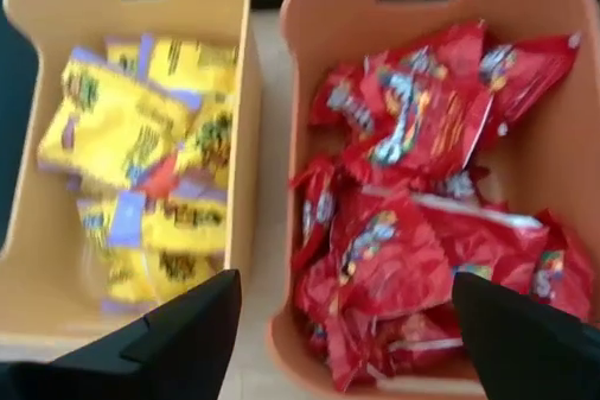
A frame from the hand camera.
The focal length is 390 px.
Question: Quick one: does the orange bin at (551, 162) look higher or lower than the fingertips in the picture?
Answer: higher

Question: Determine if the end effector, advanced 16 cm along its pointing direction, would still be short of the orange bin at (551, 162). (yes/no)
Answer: no

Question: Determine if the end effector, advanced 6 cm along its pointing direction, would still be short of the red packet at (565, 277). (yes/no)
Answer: no

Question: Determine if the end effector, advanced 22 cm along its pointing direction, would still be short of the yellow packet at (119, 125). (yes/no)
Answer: no

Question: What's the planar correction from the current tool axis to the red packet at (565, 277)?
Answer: right: 9.0 cm, then down: 2.2 cm

